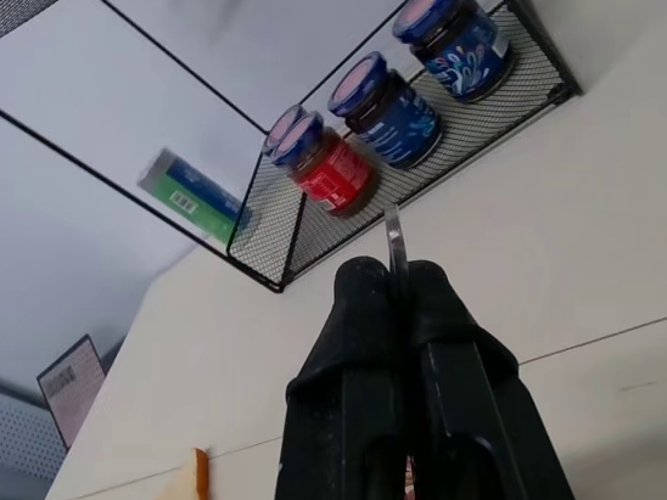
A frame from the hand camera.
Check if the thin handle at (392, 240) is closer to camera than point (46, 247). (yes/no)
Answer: Yes
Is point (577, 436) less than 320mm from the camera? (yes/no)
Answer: Yes
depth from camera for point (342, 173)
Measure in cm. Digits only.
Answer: 40
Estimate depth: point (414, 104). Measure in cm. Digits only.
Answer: 36
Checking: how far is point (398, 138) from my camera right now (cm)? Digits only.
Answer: 37
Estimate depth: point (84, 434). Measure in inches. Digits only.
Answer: 26
